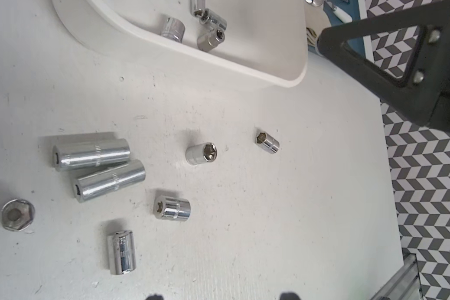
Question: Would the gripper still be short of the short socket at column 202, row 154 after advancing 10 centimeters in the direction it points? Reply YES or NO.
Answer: YES

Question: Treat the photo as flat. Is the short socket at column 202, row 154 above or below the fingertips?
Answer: above

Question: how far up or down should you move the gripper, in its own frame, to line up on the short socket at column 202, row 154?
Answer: 4.7 centimeters down

